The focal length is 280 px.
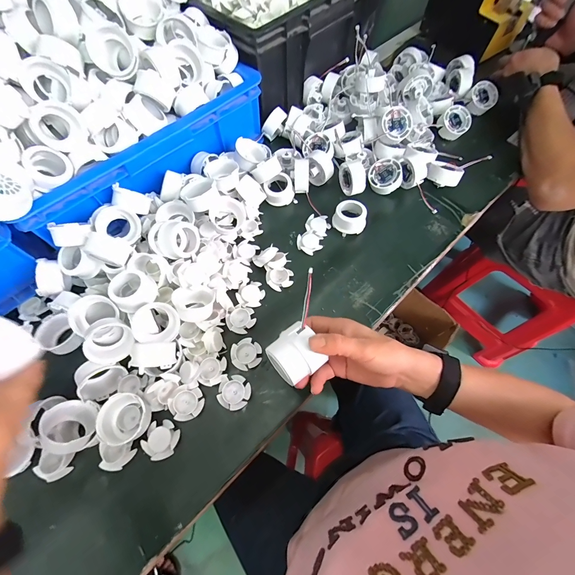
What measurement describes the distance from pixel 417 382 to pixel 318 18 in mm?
584

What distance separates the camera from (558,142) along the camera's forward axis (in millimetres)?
465

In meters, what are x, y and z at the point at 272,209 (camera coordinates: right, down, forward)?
(-0.026, -0.137, 0.501)

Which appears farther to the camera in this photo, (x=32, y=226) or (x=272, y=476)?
(x=272, y=476)

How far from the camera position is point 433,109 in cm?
53.7

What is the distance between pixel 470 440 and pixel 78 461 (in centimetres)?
43.0

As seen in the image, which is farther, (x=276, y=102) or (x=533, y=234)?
(x=533, y=234)

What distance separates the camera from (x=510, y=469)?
0.684 feet

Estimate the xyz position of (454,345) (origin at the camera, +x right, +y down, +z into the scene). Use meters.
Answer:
(0.663, 0.230, 1.126)

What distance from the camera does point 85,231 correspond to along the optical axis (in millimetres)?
379

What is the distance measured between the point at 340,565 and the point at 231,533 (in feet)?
1.37

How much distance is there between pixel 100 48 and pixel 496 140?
2.172ft

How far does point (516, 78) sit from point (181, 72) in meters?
0.58

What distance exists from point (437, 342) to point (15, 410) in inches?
43.84

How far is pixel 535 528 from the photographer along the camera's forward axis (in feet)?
0.56

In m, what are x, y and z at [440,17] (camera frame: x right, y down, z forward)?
(0.340, -0.598, 0.630)

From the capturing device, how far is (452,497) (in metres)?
0.21

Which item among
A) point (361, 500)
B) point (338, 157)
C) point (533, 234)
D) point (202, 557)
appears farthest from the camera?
point (202, 557)

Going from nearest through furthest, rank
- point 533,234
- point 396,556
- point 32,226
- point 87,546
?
point 396,556 → point 87,546 → point 32,226 → point 533,234

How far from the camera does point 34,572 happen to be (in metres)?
0.29

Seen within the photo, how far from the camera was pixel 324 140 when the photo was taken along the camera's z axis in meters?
0.51

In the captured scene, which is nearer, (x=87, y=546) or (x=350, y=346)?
(x=350, y=346)

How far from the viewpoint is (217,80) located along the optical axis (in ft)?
1.48
